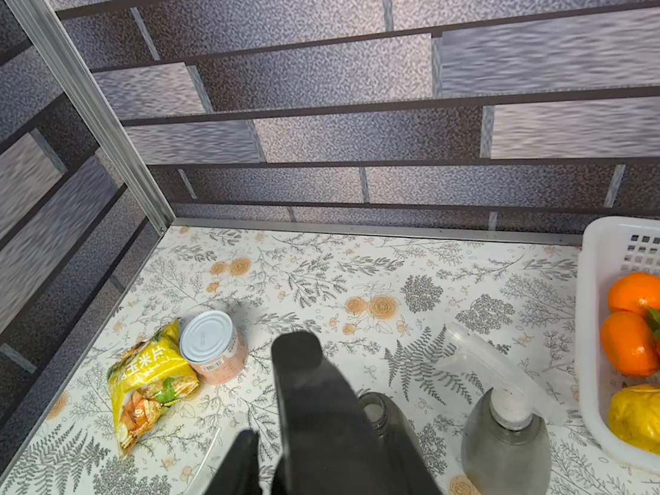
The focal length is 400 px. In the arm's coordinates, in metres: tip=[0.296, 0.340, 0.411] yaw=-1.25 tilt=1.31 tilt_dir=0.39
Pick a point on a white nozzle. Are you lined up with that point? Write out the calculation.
White nozzle: at (504, 380)
Spot straight below the gripper: (318, 450)
Error right in the picture ≈ 0.093 m
Error up in the picture ≈ 0.111 m
Picture right, in the arm's axes = (cos(yaw), sin(yaw)) = (cos(-1.25), sin(-1.25)) = (0.315, -0.949)
Picture up, in the arm's axes = (-sin(yaw), cos(yaw)) = (0.949, 0.315)
Move = error right · picture right + error up · picture up = 0.093 · (0.315, -0.949) + 0.111 · (0.949, 0.315) = (0.135, -0.053) m
Target = tip + move = (0.296, 0.340) + (0.135, -0.053) = (0.431, 0.287) m
Distance to move = √(0.135² + (-0.053)²) = 0.145 m
Lined up (within 0.02 m)? 0.145 ≥ 0.02, so no
